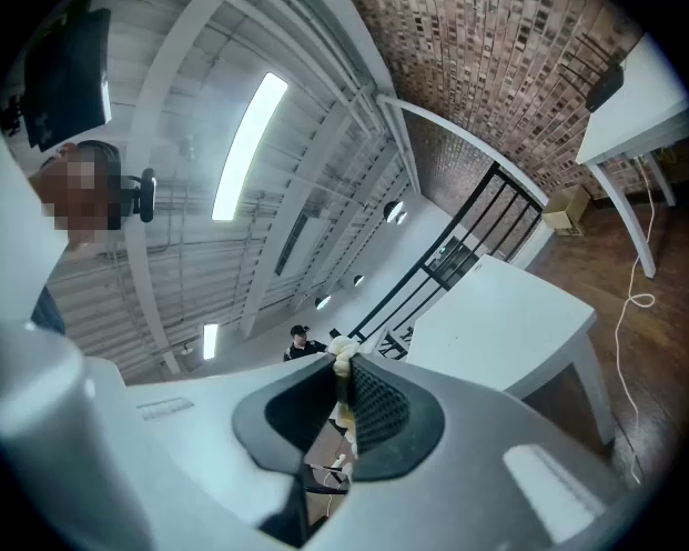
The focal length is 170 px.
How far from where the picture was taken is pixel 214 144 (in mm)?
1041

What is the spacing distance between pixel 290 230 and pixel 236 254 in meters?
0.882

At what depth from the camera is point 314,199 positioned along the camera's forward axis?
8.498 feet

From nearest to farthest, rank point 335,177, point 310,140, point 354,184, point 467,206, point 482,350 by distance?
point 482,350, point 467,206, point 310,140, point 335,177, point 354,184

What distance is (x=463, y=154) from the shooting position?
1.598 metres

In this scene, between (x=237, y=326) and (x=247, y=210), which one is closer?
(x=247, y=210)

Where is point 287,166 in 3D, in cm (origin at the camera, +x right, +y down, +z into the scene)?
(-71.9, -137.6, 181.1)

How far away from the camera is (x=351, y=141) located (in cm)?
216.7

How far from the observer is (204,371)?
2.640 meters

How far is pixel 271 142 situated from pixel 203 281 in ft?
6.739

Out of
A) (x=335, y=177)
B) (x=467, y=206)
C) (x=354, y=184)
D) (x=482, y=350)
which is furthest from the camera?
(x=354, y=184)

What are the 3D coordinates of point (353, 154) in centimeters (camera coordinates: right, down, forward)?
(13.3, -185.9, 222.4)

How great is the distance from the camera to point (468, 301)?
1.937 feet

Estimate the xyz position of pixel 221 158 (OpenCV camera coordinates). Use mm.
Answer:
(-1201, -1126, 1186)

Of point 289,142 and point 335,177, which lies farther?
point 335,177

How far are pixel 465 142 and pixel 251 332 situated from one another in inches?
214.06

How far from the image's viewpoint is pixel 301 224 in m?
2.482

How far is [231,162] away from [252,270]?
214.1 cm

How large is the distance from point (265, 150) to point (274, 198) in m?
0.674

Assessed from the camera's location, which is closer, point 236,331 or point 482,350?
point 482,350

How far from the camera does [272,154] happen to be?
1545mm

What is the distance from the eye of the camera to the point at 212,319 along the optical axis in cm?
264.5

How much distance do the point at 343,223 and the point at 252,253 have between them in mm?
2041
